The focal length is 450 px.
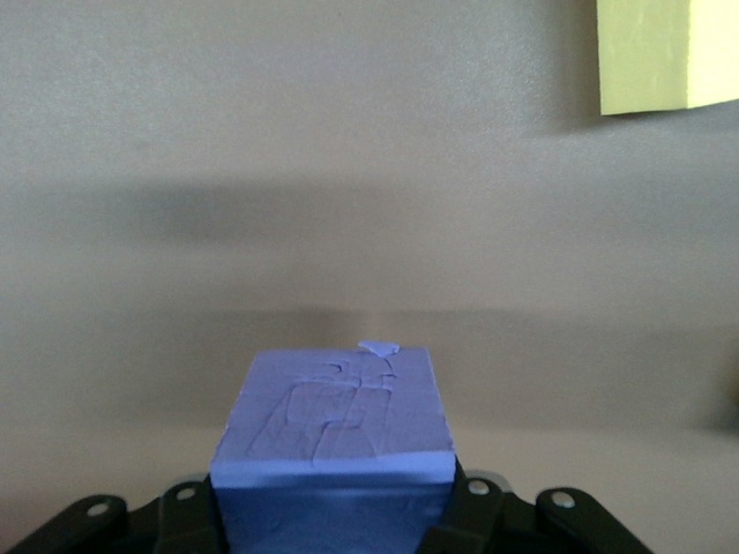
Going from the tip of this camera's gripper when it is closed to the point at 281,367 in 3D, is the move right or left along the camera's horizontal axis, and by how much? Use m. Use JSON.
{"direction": "left", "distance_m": 0.021}

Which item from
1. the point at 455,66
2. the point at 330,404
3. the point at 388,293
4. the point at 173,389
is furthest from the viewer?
the point at 173,389

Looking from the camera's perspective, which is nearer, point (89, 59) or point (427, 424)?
point (427, 424)

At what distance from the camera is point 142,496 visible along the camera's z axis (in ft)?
0.92

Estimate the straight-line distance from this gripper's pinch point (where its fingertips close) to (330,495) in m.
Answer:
0.05

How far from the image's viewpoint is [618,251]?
22.0 cm

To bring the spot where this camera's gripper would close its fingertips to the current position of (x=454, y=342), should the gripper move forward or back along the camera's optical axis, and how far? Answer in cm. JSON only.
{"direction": "forward", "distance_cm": 7.5}

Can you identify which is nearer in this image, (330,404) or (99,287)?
(330,404)

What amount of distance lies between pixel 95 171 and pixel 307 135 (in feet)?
0.36

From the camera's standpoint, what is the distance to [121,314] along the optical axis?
0.24 meters

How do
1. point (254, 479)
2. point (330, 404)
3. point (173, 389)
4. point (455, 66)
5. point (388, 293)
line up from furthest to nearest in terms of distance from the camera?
point (173, 389), point (388, 293), point (455, 66), point (330, 404), point (254, 479)

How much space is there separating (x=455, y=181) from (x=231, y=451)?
0.508ft

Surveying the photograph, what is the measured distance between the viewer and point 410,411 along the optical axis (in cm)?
13.0

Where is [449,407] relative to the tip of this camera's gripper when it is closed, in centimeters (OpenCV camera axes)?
(5.4, 1.3, 8.7)

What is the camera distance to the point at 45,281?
240 mm

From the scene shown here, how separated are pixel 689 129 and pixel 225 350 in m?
0.25

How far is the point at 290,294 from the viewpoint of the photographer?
236 millimetres

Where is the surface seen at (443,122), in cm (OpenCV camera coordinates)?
(3.3, -7.2, 20.7)

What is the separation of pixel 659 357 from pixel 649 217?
0.252 ft

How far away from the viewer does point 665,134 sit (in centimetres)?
20.3

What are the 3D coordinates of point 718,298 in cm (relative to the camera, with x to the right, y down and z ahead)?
(17.6, 1.0, 22.4)

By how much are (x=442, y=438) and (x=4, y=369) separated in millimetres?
271

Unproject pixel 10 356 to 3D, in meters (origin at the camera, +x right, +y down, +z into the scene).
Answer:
(-0.208, 0.044, 0.254)

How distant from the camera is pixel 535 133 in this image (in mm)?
206

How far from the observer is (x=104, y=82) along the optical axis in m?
0.21

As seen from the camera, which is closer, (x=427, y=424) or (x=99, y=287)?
(x=427, y=424)

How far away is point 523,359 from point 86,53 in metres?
0.26
